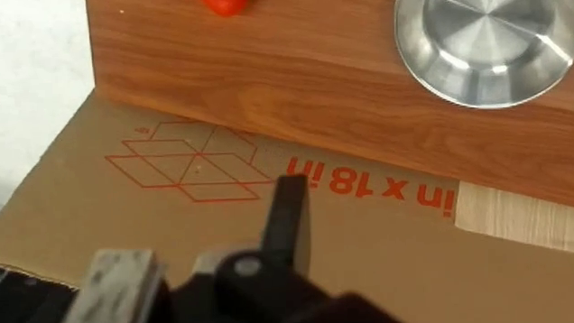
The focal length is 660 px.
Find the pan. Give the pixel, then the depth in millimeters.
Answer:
[487, 17], 471 millimeters

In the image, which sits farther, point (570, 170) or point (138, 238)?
point (138, 238)

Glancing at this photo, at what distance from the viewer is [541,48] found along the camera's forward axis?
0.463 metres

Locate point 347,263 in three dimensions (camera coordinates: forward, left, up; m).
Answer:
(0.541, -0.050, -0.082)

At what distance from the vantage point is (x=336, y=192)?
0.586m

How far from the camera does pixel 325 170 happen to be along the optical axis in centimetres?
60.1

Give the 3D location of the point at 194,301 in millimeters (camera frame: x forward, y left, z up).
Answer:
(117, 15, -24)

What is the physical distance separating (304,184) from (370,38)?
39.0 centimetres

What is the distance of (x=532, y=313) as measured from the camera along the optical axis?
51.0 centimetres

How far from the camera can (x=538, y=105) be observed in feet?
1.654

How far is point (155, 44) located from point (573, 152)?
0.365m

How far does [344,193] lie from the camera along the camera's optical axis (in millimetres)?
585

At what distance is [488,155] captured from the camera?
1.784 feet

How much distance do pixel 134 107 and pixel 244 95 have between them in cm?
12.1

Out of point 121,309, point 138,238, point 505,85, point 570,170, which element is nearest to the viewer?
point 121,309

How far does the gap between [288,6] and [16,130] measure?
1.469 meters

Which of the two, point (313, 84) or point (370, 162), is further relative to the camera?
point (370, 162)

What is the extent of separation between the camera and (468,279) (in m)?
0.530
